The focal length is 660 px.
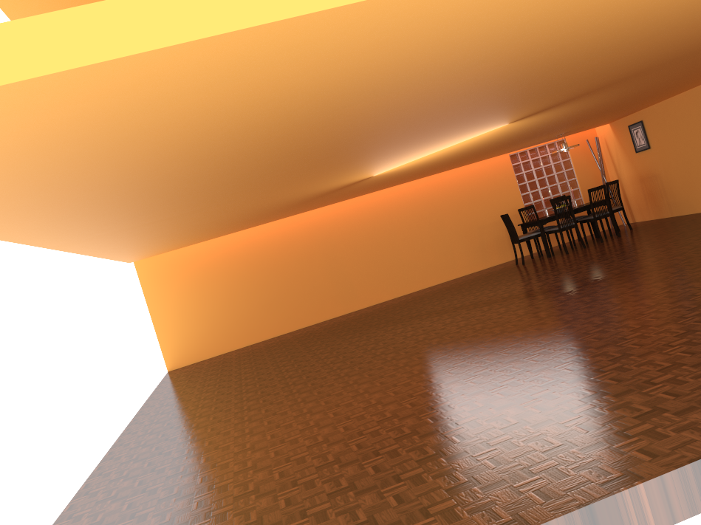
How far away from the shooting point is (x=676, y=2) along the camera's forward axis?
3.33 m

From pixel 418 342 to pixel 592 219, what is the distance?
4891mm

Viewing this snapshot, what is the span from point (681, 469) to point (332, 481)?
4.90 ft

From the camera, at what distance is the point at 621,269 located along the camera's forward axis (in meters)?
6.55

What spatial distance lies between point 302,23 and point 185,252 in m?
8.39

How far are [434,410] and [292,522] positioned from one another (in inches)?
47.6

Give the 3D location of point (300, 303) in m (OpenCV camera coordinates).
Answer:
(-0.79, 0.65, 10.34)

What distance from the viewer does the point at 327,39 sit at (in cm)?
226

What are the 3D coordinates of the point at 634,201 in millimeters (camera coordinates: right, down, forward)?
(4729, -1007, 10855)

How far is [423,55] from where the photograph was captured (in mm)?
2853

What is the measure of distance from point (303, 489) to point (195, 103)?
177 cm

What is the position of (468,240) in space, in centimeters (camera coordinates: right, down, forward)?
(196, -37, 1086)

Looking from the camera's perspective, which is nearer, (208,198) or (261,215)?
(208,198)

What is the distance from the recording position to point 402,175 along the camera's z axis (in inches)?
343

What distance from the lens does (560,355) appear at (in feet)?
13.1

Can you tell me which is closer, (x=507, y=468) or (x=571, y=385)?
(x=507, y=468)

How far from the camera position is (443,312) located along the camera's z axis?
7.32m

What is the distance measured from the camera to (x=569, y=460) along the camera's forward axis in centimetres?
245

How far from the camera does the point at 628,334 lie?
13.1ft

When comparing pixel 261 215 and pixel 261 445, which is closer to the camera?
pixel 261 445

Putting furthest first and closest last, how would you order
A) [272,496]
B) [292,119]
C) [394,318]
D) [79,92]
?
1. [394,318]
2. [292,119]
3. [272,496]
4. [79,92]

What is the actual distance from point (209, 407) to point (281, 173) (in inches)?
87.8

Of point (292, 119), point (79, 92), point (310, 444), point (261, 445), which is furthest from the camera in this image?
point (261, 445)
